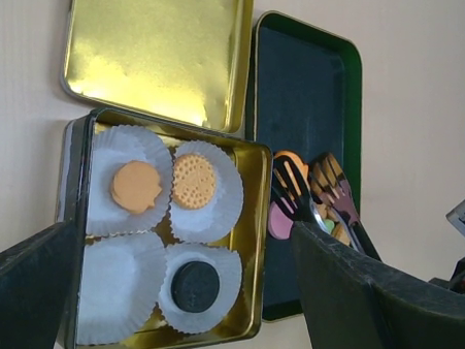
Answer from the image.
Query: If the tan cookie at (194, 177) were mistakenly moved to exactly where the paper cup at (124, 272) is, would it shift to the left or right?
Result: left
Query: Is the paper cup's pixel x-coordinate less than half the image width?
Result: yes
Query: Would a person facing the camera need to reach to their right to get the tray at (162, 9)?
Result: yes
